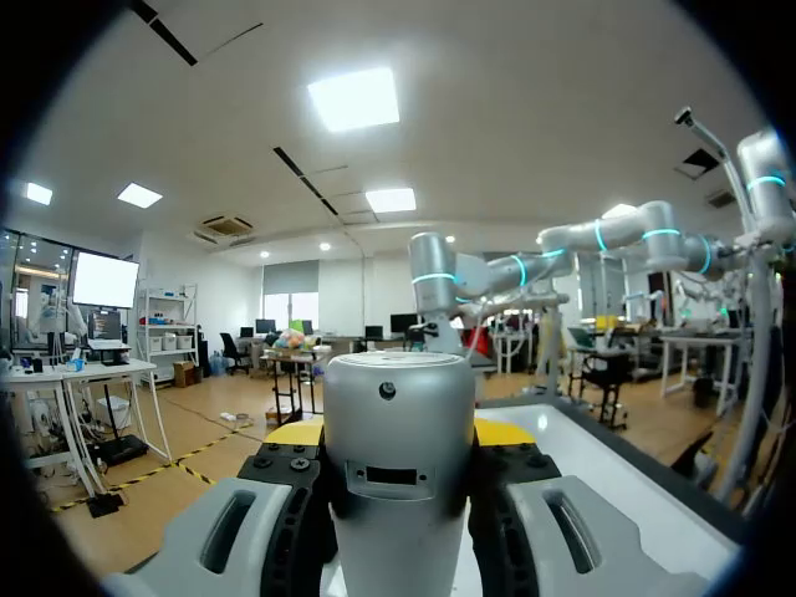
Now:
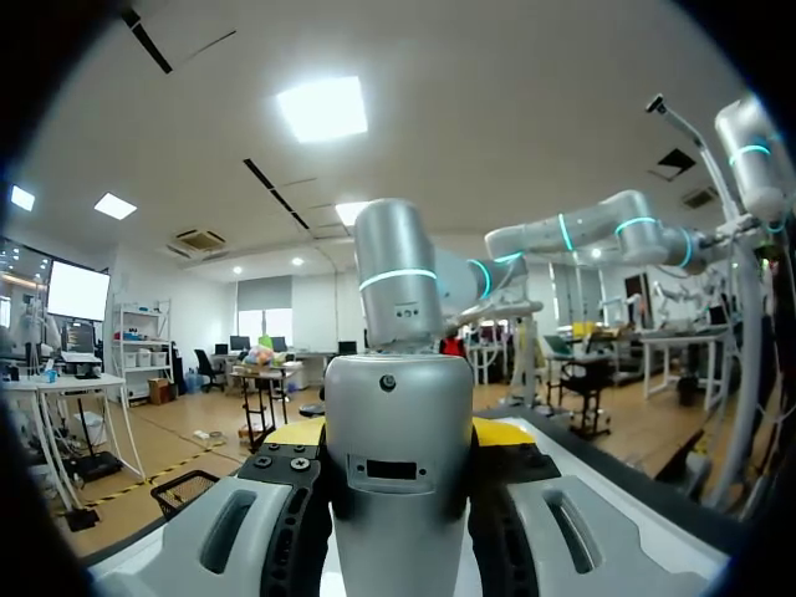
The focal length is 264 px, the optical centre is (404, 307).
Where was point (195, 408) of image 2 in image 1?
[220, 390]
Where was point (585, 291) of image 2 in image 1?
[609, 284]
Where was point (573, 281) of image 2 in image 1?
[598, 274]
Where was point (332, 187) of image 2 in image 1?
[363, 175]
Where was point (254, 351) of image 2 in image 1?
[285, 335]
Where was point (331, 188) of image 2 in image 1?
[361, 176]
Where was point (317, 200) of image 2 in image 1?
[347, 188]
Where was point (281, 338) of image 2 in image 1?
[308, 322]
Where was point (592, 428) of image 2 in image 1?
[610, 422]
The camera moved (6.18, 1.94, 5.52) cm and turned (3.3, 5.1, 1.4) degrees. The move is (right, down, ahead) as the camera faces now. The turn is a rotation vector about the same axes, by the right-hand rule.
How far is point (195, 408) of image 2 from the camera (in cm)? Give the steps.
Same point in image 1: (220, 390)
Lens distortion: too large to triangulate
Estimated depth ≈ 271.4 cm
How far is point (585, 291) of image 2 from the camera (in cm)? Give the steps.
Same point in image 1: (609, 284)
Lens distortion: too large to triangulate
Estimated depth ≈ 408.4 cm
